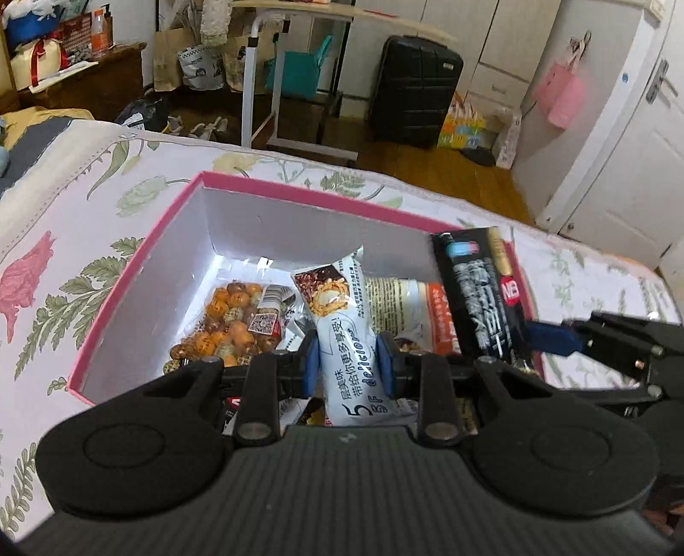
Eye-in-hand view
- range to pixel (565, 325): 6.0 in
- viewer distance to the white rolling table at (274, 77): 40.5 in
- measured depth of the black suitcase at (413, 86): 50.1 in
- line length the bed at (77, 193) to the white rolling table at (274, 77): 35.5 in
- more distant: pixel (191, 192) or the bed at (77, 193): The bed at (77, 193)
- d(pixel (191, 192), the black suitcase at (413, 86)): 53.0 in
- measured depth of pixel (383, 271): 12.1 in
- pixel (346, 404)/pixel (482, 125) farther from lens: Pixel (482, 125)
